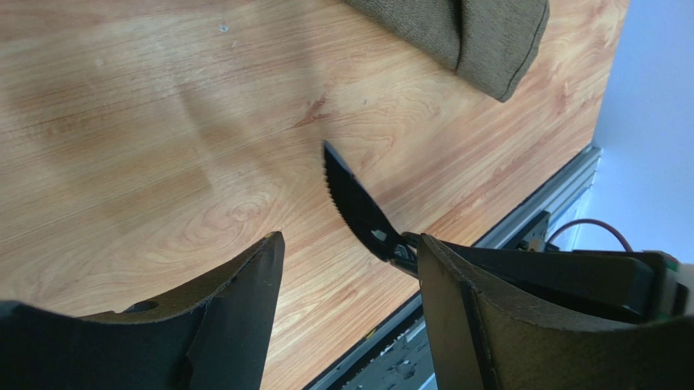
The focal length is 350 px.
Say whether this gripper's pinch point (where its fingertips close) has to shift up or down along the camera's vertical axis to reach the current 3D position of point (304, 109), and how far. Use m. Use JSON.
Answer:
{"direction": "up", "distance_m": 0.065}

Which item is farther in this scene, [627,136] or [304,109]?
[627,136]

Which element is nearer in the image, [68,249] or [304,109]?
[68,249]

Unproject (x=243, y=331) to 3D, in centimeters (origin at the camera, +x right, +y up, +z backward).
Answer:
(-2.9, -3.6, -9.4)

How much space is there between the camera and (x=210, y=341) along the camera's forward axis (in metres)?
0.072

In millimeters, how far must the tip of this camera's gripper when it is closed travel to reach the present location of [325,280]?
103

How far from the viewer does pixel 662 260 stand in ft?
0.493

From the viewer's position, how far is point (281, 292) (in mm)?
220

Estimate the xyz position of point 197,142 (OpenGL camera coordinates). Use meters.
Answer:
(-0.068, 0.025, -0.154)

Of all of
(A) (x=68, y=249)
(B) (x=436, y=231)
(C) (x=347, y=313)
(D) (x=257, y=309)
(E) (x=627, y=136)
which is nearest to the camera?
(D) (x=257, y=309)

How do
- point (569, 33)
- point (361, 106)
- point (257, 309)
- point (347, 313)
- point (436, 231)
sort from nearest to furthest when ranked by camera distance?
point (257, 309), point (361, 106), point (347, 313), point (436, 231), point (569, 33)

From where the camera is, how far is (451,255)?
0.388 ft

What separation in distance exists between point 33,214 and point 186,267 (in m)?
0.064

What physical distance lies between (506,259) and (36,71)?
21.6 centimetres

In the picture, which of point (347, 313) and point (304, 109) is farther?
point (347, 313)

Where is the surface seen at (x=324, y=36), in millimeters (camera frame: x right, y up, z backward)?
(-14, 82, -177)

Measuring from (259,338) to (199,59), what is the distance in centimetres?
11.1

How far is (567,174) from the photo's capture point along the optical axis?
543 millimetres

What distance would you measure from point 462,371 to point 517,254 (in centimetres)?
12.1

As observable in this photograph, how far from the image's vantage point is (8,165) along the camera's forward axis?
0.116 m

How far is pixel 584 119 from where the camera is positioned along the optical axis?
0.495 m

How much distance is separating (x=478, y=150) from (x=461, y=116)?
0.173 ft

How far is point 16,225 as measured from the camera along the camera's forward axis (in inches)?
4.82

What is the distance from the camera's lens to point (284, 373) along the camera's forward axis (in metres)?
0.249

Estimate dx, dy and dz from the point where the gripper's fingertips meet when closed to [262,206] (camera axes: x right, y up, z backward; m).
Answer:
(-0.047, 0.015, -0.039)

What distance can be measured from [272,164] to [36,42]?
9.9 cm

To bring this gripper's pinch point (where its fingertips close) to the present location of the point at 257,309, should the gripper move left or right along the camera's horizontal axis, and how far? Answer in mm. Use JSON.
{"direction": "left", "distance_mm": 28}
